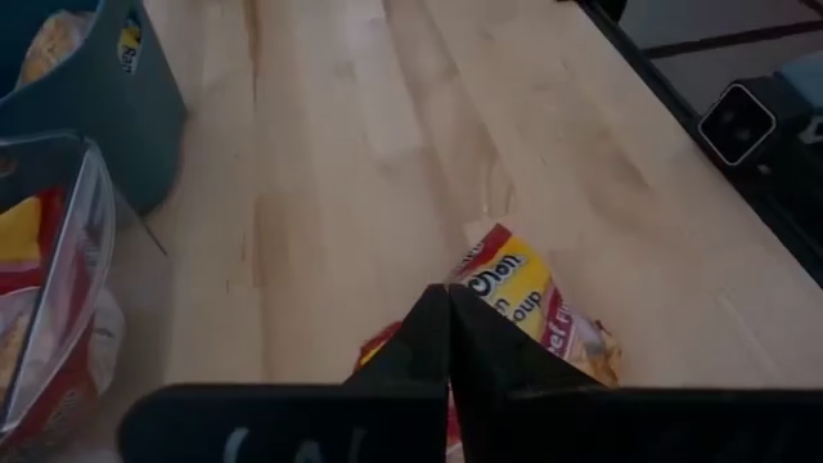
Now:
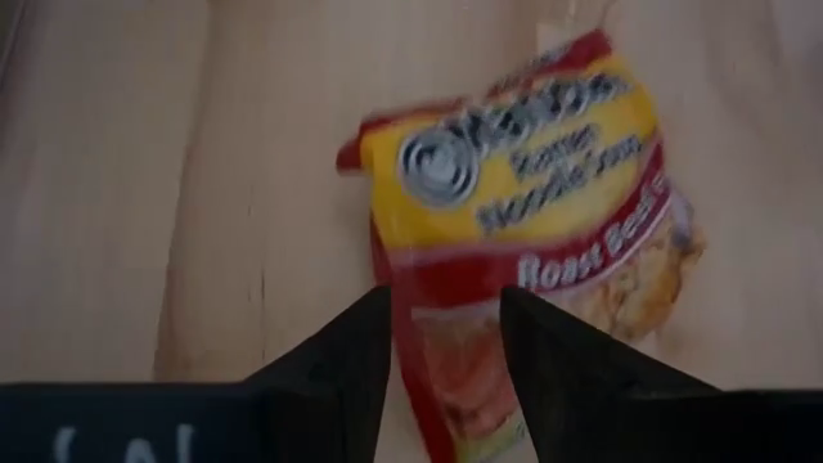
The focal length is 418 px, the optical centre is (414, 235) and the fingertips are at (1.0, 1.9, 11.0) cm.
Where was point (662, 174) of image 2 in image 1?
[563, 308]
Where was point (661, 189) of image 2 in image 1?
[566, 319]
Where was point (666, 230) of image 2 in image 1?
[580, 348]
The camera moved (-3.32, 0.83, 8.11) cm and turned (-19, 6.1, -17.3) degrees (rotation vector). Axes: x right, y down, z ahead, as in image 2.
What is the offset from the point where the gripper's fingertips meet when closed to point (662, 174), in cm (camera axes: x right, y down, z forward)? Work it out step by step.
Same point in image 1: (563, 308)
Lens distortion: small
Without the rotation = (563, 308) rotated by (19, -6.1, 17.3) degrees = (506, 203)
Shift in x = 506 − 662 = -156 px
Pixels from centre = 506 − 414 = 92 px
Depth = (focal length × move right − pixels from centre × move ahead) / shift = (418 × (-3.32) − 92 × 8.11) / (-156) = (-1387.76 − 746.12) / (-156) = -2133.88 / (-156) = 13.7 cm
Right of the camera = (x − centre x) × depth / focal length = (662 − 414) × 13.7 / 418 = 8.1 cm
Down from the camera = (y − centre y) × depth / focal length = (174 − 235) × 13.7 / 418 = -2.0 cm
Offset = (right, down, depth) − fingertips = (8.1, -2.0, 13.7) − (1.0, 1.9, 11.0) = (7.1, -3.9, 2.7) cm
Between the fingers? no
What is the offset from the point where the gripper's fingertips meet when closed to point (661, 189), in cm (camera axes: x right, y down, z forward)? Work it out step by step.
Same point in image 1: (566, 319)
Lens distortion: small
Without the rotation = (566, 319) rotated by (19, -6.1, 17.3) degrees = (505, 213)
Shift in x = 505 − 661 = -156 px
Pixels from centre = 505 − 414 = 91 px
Depth = (focal length × move right − pixels from centre × move ahead) / shift = (418 × (-3.32) − 91 × 8.11) / (-156) = (-1387.76 − 738.01) / (-156) = -2125.77 / (-156) = 13.6 cm
Right of the camera = (x − centre x) × depth / focal length = (661 − 414) × 13.6 / 418 = 8.0 cm
Down from the camera = (y − centre y) × depth / focal length = (189 − 235) × 13.6 / 418 = -1.5 cm
Offset = (right, down, depth) − fingertips = (8.0, -1.5, 13.6) − (1.0, 1.9, 11.0) = (7.0, -3.4, 2.6) cm
Between the fingers? no
